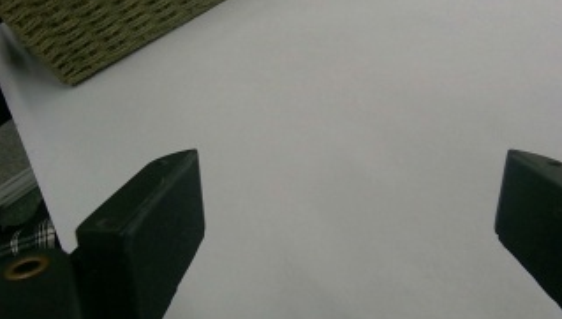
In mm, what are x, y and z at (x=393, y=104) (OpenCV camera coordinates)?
(86, -42, 286)

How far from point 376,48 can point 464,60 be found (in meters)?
0.07

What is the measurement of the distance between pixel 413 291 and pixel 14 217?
127.6 cm

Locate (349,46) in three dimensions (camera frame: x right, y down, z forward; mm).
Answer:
(61, -99, 332)

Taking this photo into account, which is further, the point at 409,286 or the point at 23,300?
the point at 409,286

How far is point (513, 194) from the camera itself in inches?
3.46

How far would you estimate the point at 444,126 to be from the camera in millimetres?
264

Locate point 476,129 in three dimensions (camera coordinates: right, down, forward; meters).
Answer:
(0.137, -0.021, 0.256)

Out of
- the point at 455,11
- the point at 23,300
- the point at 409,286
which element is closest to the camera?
the point at 23,300

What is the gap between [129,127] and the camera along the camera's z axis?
1.108ft

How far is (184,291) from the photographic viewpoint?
0.24 metres

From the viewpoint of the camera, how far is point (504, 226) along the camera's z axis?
0.09 m

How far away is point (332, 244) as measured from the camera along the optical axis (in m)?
0.24

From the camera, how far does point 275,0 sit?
1.293ft

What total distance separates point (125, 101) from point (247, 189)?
6.29 inches

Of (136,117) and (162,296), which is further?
(136,117)

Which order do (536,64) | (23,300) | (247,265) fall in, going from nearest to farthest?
(23,300)
(247,265)
(536,64)

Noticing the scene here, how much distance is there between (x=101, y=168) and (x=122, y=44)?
0.14 m

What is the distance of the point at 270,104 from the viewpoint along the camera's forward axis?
31.5 cm

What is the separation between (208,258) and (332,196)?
3.52 inches

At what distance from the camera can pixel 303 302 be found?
0.729 ft

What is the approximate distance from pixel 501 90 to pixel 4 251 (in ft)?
1.37

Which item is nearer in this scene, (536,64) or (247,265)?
(247,265)
